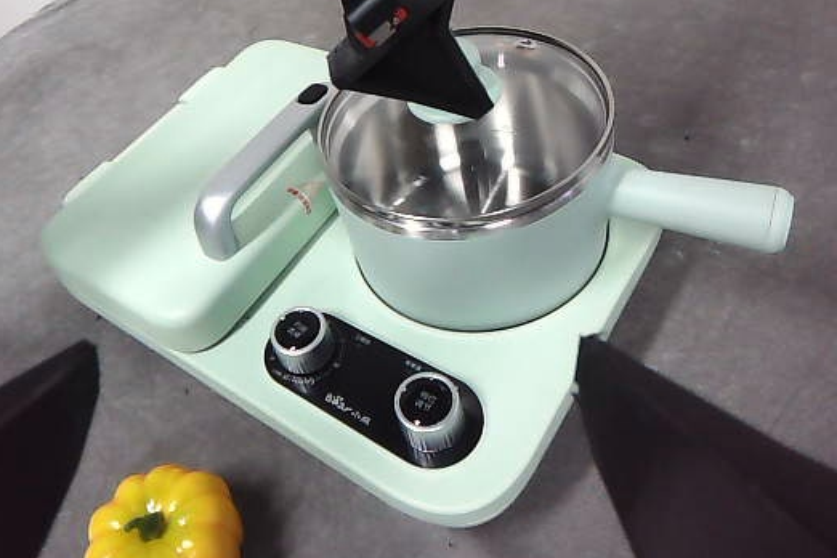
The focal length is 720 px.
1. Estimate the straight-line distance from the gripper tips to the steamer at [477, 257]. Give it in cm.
24.0 cm
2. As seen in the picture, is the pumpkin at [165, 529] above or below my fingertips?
Below
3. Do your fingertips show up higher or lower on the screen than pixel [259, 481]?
Higher
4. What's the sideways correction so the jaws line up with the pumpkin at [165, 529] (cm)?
Left by 8.8 cm
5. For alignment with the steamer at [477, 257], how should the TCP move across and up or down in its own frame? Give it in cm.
Right by 6.8 cm and down by 8.7 cm
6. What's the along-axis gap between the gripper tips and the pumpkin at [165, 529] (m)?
0.179 m
